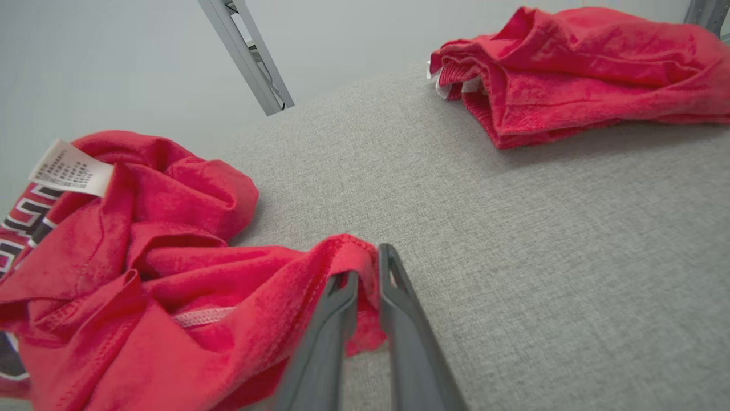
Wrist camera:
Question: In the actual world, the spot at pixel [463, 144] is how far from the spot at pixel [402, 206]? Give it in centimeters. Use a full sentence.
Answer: The direct distance between the spot at pixel [463, 144] and the spot at pixel [402, 206] works out to 6 cm.

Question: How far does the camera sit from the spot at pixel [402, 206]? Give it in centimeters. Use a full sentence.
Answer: From the viewpoint of this photo, the spot at pixel [402, 206] is 16 cm away.

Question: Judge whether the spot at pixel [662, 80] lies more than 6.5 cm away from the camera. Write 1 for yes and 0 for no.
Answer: 1

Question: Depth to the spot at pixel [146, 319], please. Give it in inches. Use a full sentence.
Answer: From where the picture was taken, the spot at pixel [146, 319] is about 5 in away.

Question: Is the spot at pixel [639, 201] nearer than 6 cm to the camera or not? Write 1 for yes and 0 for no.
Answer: 0

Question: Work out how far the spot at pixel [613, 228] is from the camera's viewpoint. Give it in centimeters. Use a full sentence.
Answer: The spot at pixel [613, 228] is at a depth of 12 cm.

